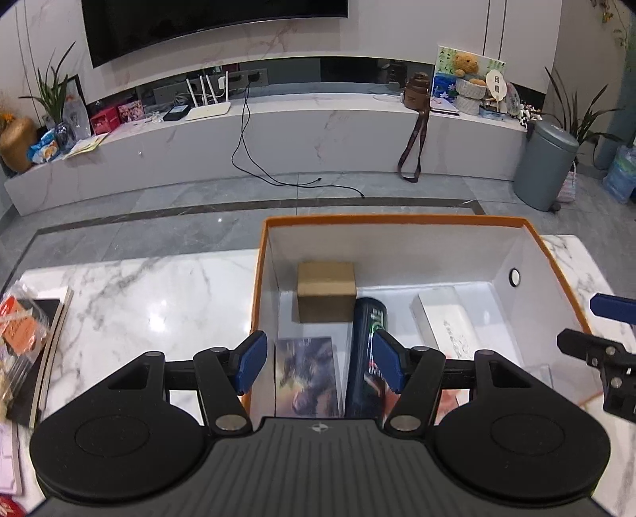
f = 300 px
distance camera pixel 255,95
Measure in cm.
Around 119 centimeters.
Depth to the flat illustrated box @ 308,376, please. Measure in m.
Around 0.26 meters.
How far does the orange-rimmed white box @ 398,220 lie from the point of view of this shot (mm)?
Around 273 millimeters.
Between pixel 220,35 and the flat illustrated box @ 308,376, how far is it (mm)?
Around 1371 millimeters.
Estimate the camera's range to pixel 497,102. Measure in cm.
Around 108 centimeters.
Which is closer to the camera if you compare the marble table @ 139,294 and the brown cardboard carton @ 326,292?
The brown cardboard carton.
